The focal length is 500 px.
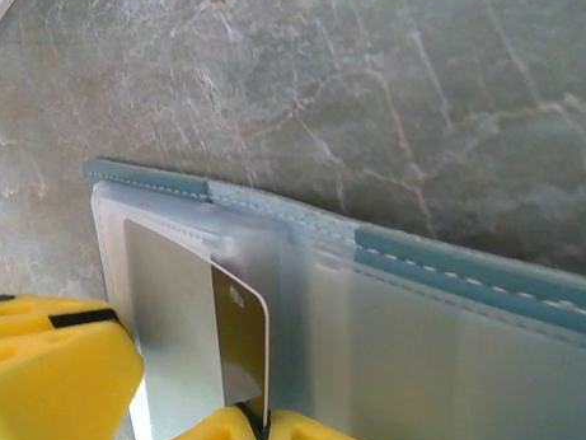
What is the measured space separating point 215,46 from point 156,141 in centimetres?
3.2

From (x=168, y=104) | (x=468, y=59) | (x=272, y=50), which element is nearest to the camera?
(x=468, y=59)

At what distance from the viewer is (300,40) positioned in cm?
8.0

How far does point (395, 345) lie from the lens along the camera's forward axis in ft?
0.261

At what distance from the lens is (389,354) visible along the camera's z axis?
0.081 m

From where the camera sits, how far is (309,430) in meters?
0.079

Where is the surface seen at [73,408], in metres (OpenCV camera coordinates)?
(-0.045, 0.039, 0.097)

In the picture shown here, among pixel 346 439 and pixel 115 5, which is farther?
pixel 115 5

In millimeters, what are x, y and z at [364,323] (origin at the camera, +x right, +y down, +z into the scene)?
(12, 17, 83)

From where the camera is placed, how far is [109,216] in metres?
0.136

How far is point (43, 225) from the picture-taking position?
187 mm

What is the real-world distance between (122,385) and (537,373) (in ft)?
0.286

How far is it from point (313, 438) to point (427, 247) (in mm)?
35

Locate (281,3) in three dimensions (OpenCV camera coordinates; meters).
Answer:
(-0.002, -0.034, 0.081)

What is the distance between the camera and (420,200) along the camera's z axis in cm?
7.4

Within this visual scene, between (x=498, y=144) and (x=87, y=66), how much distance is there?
106 mm

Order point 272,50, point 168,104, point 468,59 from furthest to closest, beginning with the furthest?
point 168,104 → point 272,50 → point 468,59

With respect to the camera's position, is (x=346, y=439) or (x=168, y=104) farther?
(x=168, y=104)

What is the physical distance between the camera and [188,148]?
0.356 ft

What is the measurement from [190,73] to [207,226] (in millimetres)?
31

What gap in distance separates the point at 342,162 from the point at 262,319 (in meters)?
0.032

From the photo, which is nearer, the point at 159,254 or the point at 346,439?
the point at 346,439

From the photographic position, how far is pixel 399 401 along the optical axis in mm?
82
